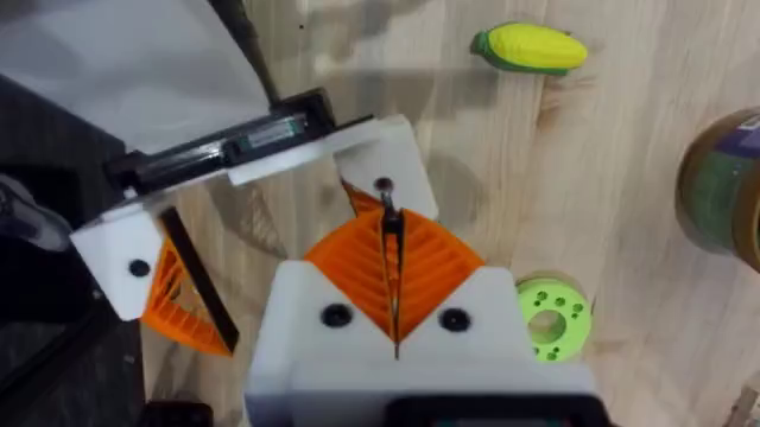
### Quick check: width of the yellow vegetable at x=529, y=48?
3.5cm

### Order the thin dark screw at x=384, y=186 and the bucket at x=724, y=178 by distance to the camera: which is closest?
the thin dark screw

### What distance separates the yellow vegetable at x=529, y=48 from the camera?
33.6cm

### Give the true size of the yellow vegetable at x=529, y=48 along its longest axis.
8.9cm

